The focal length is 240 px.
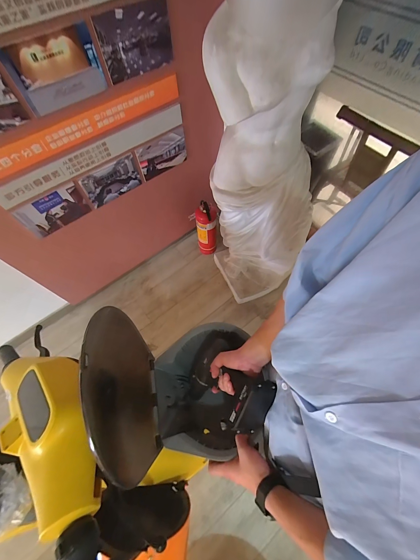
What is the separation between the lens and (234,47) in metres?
0.578

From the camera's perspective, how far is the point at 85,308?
155.6 centimetres

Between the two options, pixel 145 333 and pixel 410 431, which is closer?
pixel 410 431

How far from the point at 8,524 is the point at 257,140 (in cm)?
133.0

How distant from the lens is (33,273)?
1.145 metres

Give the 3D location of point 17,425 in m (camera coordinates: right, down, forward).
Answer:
(-0.346, 0.261, 0.427)

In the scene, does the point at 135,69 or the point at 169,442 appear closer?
the point at 169,442

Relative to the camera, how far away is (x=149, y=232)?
1.569 metres

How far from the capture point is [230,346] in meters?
0.623

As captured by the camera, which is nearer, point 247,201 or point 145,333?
point 247,201

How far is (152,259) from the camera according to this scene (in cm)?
171.8

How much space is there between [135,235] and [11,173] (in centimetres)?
74.0

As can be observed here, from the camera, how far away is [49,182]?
894 mm

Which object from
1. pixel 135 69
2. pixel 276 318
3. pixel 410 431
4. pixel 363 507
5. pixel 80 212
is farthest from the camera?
pixel 80 212

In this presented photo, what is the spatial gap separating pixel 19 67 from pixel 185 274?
1.252 m

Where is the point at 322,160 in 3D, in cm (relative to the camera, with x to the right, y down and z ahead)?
(69.0, -73.5, 145.9)

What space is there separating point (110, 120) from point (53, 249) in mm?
633

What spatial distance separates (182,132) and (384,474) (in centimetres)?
130.5

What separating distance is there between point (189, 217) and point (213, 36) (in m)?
1.153

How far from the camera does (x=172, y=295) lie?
167.3 centimetres

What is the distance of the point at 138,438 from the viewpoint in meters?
0.480

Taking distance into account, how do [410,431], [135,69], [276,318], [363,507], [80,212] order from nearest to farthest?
[410,431] < [363,507] < [276,318] < [135,69] < [80,212]

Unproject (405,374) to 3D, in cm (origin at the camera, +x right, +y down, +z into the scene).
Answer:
(19.0, 9.2, 23.2)
